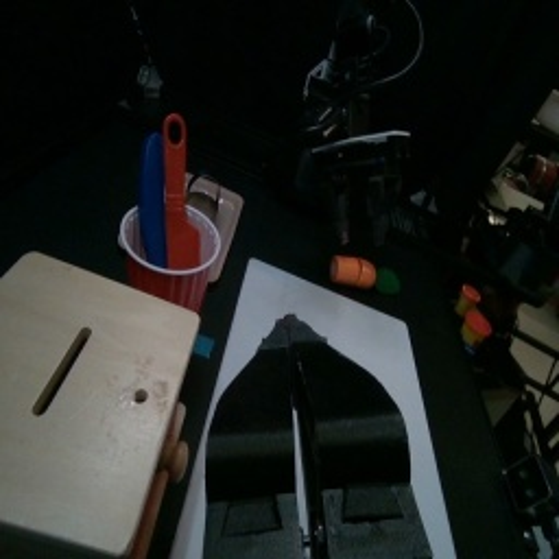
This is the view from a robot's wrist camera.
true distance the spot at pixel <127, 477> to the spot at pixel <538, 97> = 89.1 cm
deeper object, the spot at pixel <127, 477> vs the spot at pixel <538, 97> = the spot at pixel <538, 97>
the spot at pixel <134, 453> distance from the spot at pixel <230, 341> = 23.4 cm
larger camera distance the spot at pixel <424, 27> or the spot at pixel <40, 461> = the spot at pixel <424, 27>
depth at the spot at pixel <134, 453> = 21.2 cm
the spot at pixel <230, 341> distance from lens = 44.3 cm
